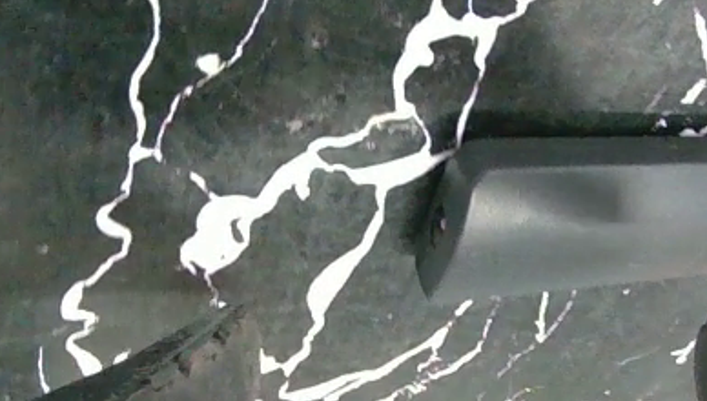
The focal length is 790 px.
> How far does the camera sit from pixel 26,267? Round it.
Pixel 26,267 sits about 14 cm away.
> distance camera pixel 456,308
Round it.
Looks like 19 cm.
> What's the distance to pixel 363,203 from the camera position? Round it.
15 cm.
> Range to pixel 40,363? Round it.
It's about 16 cm away.
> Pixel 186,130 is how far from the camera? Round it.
13 cm, roughly.
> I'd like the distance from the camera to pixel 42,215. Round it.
It's about 14 cm away.
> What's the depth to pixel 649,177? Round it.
Close to 15 cm.
